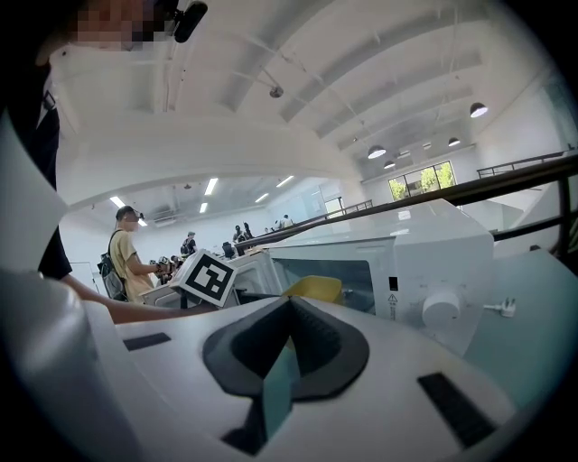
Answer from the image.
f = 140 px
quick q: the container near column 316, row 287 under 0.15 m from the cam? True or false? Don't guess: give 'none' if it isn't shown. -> False.
